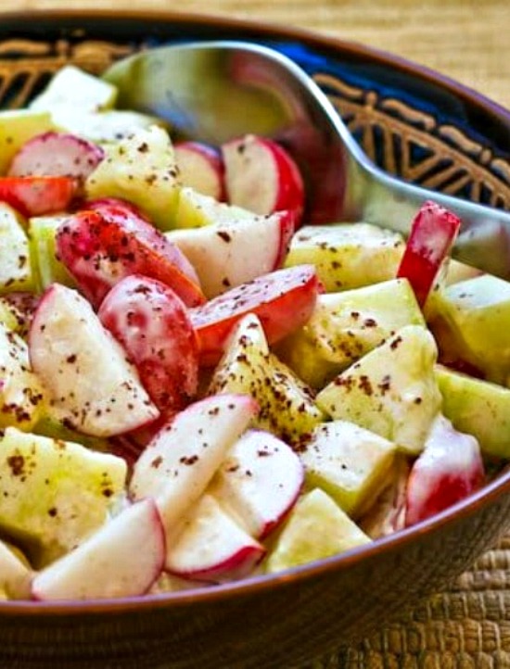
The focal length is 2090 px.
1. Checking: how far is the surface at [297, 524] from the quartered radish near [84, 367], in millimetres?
about 54 mm
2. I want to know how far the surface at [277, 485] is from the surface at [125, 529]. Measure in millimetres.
about 32 mm
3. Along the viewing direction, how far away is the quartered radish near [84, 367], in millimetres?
about 400 mm
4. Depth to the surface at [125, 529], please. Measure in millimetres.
about 365 mm
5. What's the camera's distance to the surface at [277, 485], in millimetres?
about 380 mm
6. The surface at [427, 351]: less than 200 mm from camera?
no
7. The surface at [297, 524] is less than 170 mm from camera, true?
no
